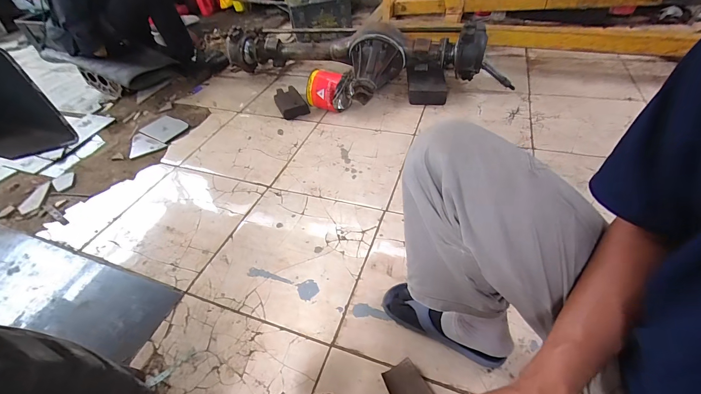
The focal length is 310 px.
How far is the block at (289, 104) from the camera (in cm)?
142.0
